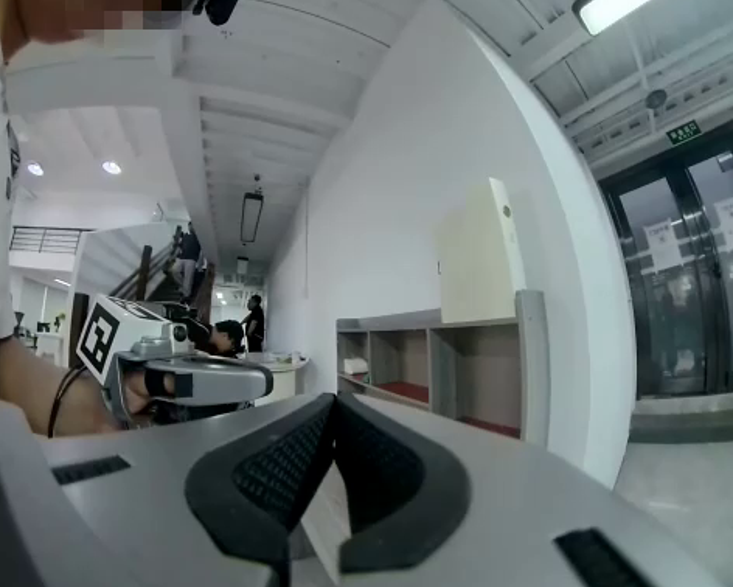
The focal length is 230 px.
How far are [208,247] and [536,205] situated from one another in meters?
4.541

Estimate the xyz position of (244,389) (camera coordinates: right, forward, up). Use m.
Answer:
(-0.096, 0.167, -0.078)

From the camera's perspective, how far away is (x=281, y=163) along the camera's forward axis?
6.972 ft

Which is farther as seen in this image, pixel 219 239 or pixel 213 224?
pixel 219 239

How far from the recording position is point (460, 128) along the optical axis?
26.95 inches

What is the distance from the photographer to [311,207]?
2.248m

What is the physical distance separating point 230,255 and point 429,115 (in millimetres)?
4698

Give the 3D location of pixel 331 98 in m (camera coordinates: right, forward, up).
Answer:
(-0.224, 1.370, 1.409)

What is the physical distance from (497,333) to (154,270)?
644.6 cm

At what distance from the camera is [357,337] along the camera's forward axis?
1.186 m

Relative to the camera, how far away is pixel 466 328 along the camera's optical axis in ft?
2.194

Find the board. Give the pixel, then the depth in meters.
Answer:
(479, 255), 0.540 meters

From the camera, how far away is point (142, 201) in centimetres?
449.5

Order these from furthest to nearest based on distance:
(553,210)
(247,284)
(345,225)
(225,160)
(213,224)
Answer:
(247,284)
(213,224)
(225,160)
(345,225)
(553,210)

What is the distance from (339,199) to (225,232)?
2.879 metres

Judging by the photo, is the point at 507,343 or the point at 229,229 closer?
the point at 507,343

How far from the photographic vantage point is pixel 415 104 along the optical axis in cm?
88.1

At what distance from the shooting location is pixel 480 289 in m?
0.538
